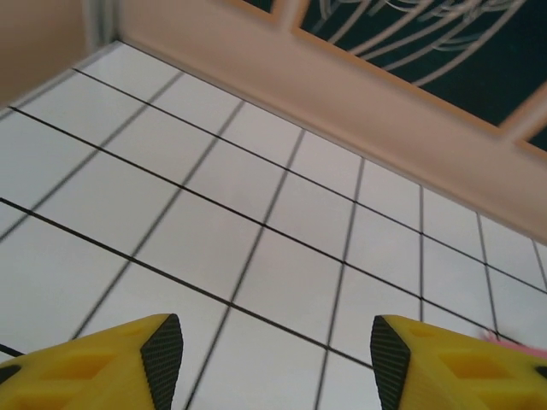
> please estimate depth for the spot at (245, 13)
Around 45.8 cm
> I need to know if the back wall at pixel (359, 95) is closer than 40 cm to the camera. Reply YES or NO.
NO
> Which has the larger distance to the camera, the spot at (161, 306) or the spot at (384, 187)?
The spot at (384, 187)
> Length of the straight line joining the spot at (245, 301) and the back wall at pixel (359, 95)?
Around 33.9 cm
